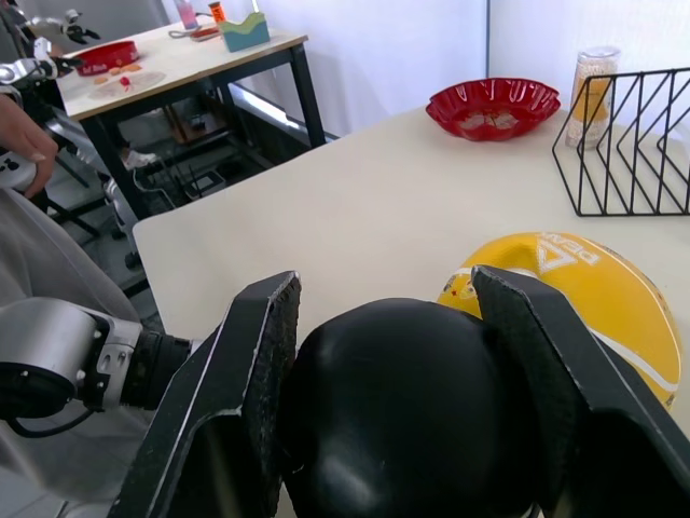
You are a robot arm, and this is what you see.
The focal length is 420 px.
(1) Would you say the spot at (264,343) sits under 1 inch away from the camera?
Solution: No.
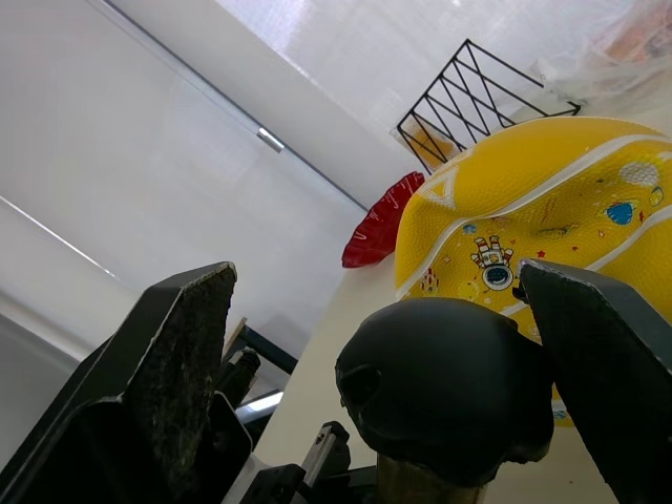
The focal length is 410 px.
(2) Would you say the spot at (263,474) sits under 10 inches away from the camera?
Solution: Yes.
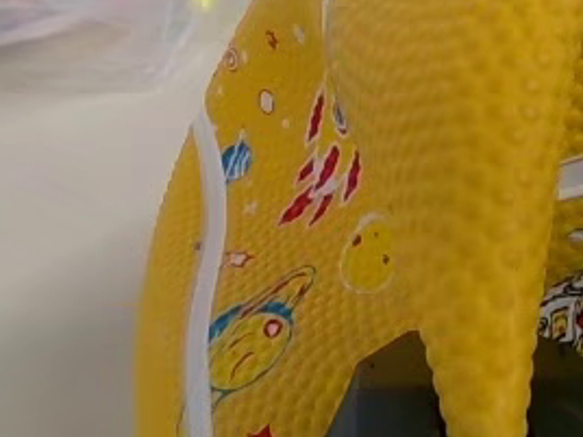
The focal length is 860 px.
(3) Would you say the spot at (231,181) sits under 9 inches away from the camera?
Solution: Yes.
